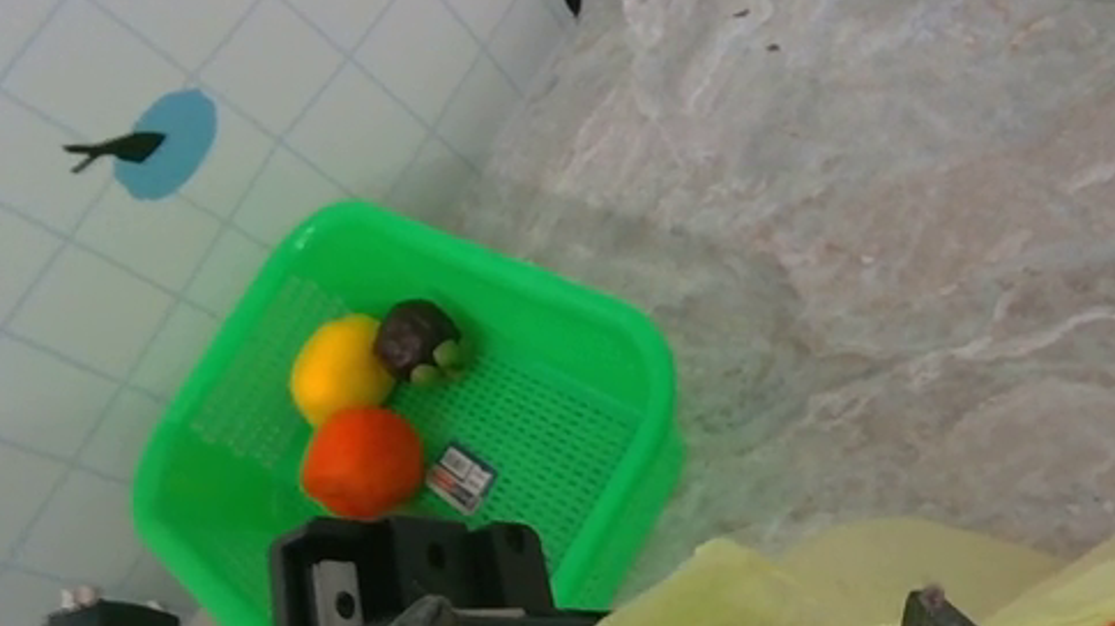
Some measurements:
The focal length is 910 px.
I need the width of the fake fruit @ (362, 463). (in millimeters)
Somewhere near 74 mm.
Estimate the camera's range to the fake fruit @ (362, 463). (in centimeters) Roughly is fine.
Estimated at 57 cm.
